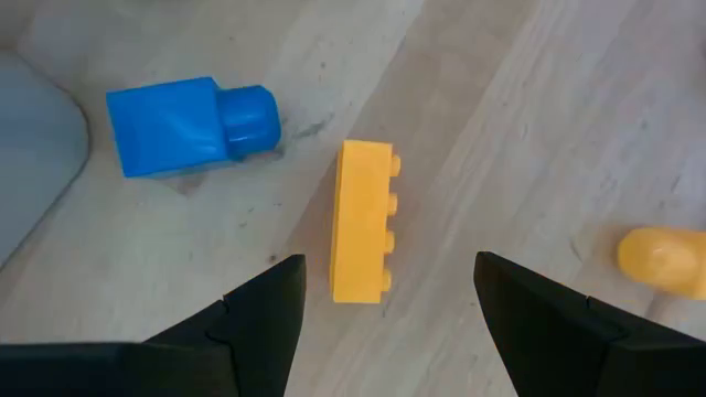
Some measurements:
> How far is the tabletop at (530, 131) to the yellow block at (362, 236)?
0.105 meters
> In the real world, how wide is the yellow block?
0.021 meters
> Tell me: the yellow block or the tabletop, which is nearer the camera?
the yellow block
